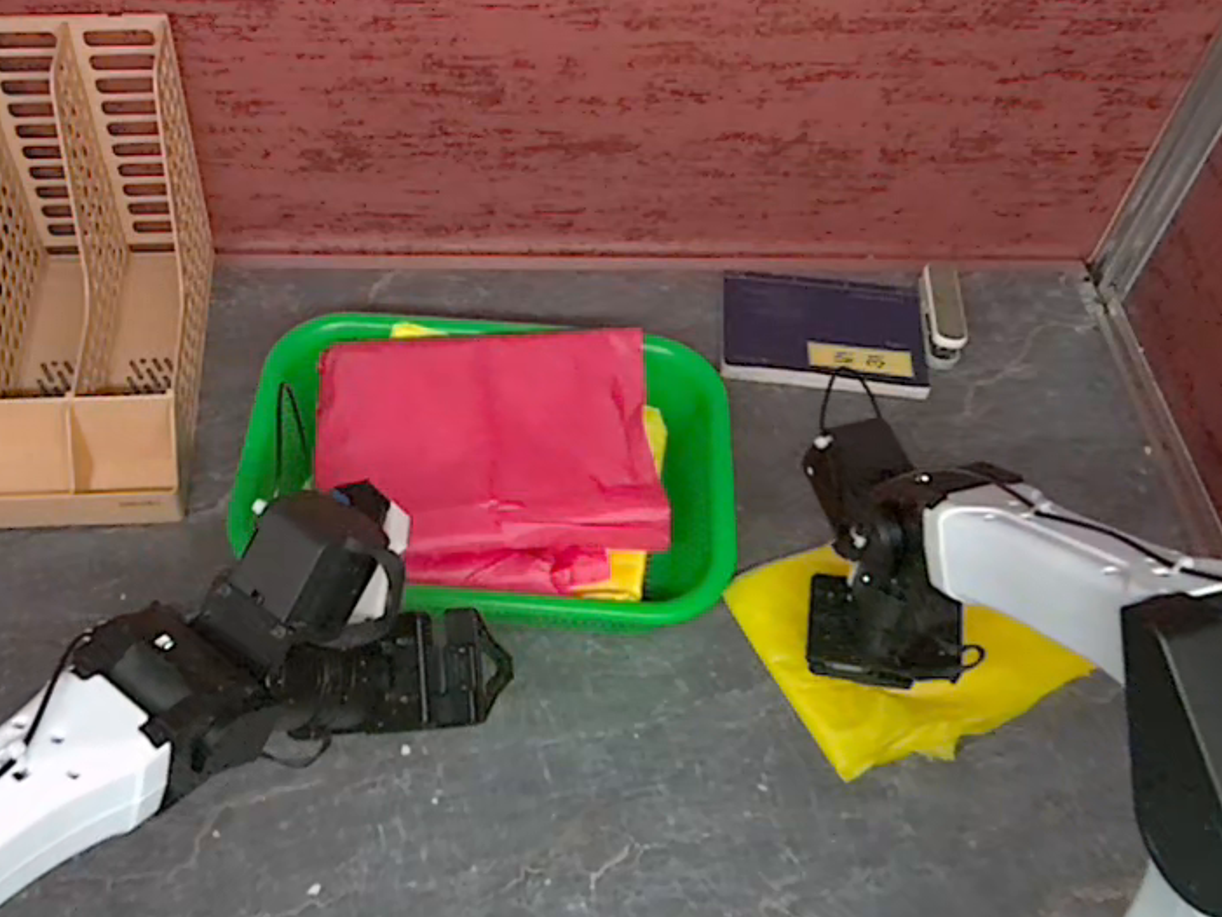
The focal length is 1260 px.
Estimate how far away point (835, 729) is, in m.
0.927
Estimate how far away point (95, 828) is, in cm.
53.8
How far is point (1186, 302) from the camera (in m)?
1.163
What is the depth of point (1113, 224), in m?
1.230
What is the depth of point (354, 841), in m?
0.880
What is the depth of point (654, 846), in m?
0.878
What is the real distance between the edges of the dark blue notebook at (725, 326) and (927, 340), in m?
0.183
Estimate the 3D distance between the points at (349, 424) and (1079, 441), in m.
0.643
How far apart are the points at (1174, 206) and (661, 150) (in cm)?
48.2
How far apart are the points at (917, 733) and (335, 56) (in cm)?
71.0
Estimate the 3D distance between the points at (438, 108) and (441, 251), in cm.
17.5
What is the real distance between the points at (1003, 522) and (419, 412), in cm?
45.6
